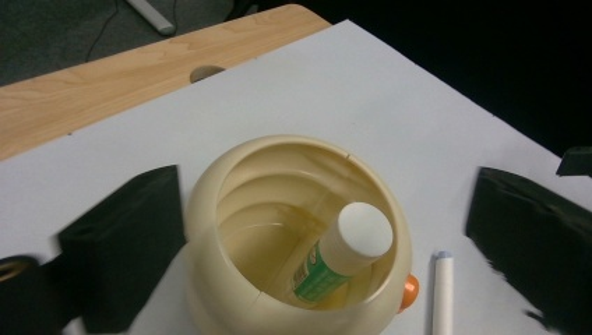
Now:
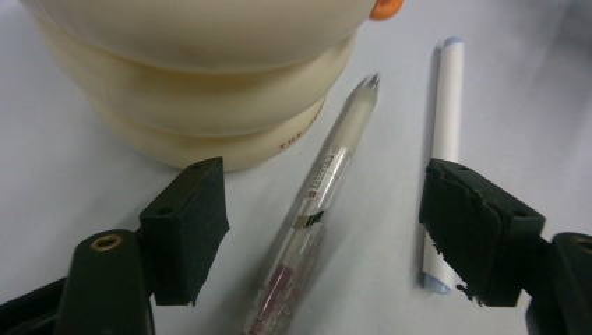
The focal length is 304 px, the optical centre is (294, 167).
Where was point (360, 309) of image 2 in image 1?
out of view
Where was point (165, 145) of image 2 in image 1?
out of view
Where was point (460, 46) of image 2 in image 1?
[450, 261]
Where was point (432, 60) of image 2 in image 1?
[429, 266]
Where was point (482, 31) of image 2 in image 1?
[468, 239]
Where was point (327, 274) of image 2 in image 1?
out of view
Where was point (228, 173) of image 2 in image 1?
out of view
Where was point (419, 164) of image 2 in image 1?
out of view
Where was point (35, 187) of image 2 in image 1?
out of view
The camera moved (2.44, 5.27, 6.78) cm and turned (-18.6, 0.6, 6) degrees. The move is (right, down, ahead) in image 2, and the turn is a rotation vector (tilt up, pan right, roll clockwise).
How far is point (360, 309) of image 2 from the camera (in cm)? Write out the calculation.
Match in image 1: out of view, so can't triangulate
Depth ≈ 12.6 cm
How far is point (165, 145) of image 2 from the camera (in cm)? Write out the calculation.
Match in image 1: out of view, so can't triangulate
Depth ≈ 10.5 cm
